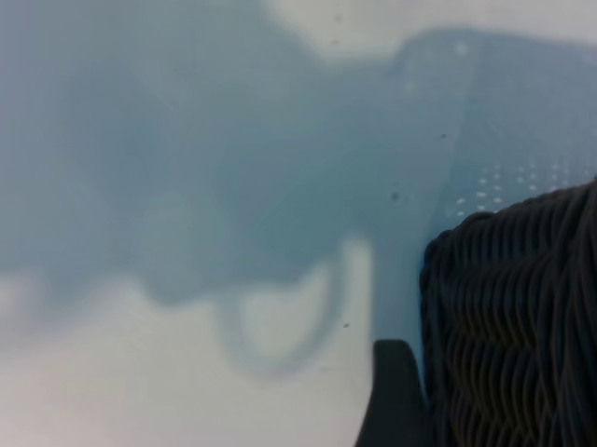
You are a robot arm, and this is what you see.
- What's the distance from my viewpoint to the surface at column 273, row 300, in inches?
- 6.5 inches
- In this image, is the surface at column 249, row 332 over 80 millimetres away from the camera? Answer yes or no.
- yes
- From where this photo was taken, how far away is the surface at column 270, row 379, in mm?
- 165 millimetres
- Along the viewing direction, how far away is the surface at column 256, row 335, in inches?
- 6.4 inches
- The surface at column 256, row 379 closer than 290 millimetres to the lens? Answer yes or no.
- yes
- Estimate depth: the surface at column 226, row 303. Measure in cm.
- 15.6 centimetres
